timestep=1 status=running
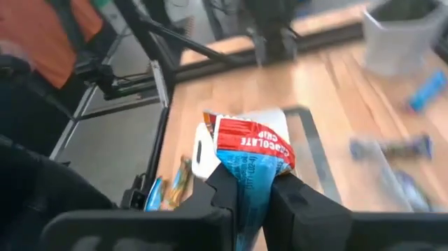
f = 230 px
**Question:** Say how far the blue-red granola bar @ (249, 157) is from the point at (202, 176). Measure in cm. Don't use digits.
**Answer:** Thirty-nine centimetres

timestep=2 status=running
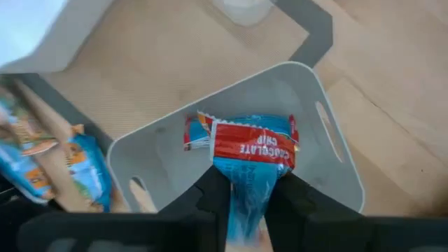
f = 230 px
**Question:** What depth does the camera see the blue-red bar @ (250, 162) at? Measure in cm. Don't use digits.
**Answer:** Seven centimetres

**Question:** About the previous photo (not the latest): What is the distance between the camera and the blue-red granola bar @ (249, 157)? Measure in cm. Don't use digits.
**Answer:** Eight centimetres

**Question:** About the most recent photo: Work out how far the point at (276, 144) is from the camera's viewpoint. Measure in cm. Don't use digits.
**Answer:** Seven centimetres

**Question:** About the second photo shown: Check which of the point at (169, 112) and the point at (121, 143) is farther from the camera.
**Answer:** The point at (169, 112)

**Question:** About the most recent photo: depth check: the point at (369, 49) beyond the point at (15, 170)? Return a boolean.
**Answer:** False

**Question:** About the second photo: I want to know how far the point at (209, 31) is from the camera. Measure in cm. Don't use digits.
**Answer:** Twenty-five centimetres

